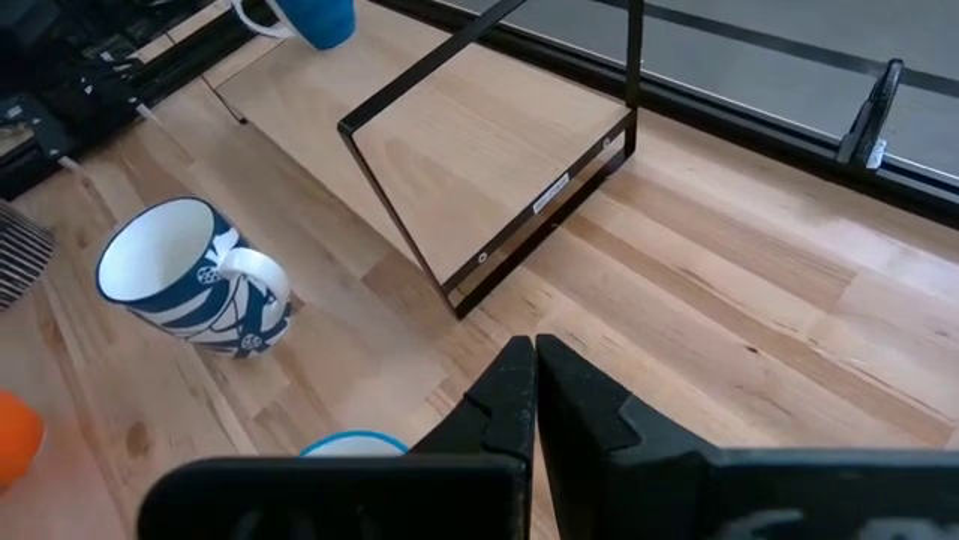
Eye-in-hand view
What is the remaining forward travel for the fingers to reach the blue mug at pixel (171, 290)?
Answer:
Around 16.9 cm forward.
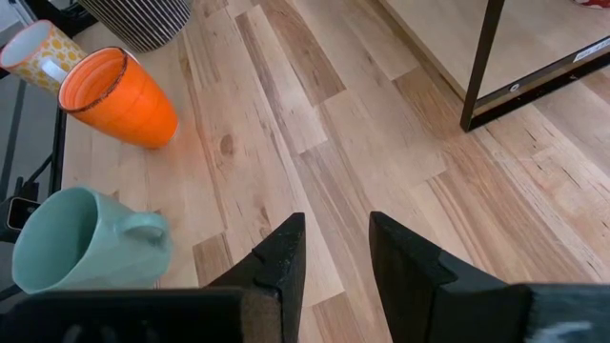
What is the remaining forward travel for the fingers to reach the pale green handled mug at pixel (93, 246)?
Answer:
Around 10.4 cm forward.
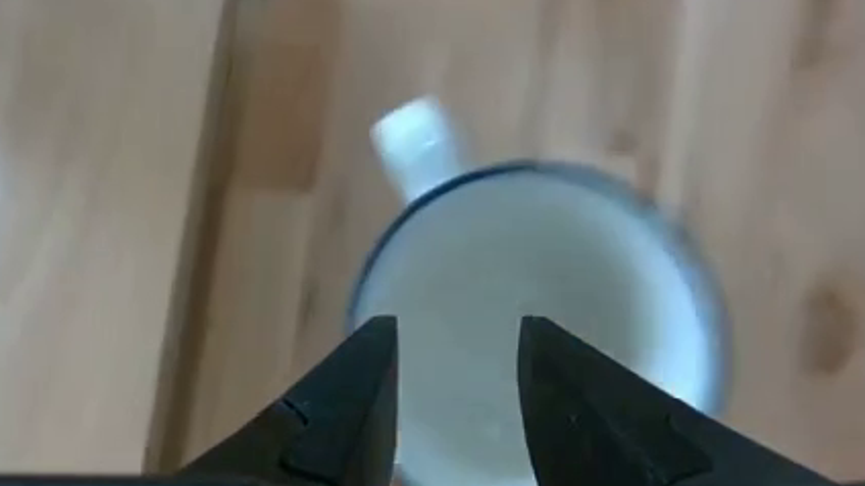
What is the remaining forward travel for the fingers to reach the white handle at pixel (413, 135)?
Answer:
Around 7.2 cm forward.
